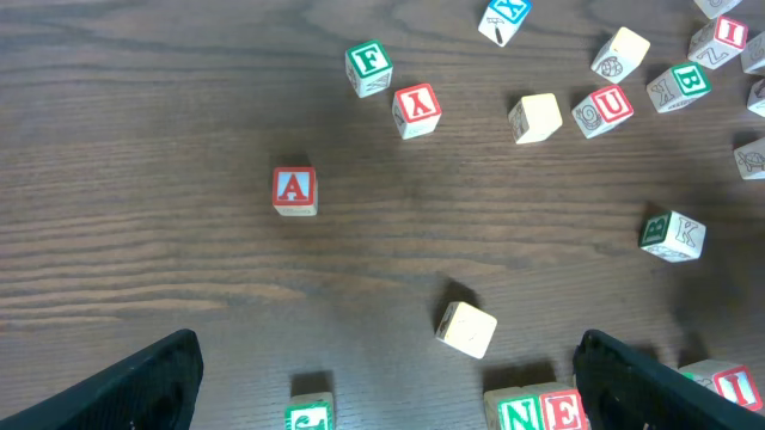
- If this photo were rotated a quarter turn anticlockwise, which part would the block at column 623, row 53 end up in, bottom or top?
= top
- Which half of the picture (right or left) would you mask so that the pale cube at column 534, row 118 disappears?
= right
